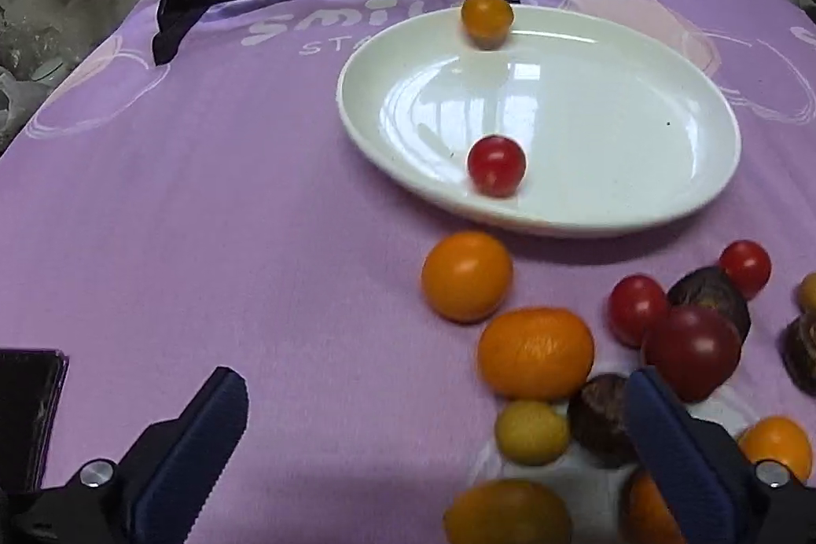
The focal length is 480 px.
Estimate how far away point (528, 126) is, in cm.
30.0
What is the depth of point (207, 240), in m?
0.24
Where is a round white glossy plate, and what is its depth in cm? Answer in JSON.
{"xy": [630, 141], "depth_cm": 29.1}
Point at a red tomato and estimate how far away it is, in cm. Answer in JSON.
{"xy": [495, 158], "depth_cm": 23.8}
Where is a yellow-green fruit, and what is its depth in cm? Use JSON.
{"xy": [530, 435], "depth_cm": 15.9}
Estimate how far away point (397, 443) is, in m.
0.18
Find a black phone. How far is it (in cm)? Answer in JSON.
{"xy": [32, 385], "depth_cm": 17.7}
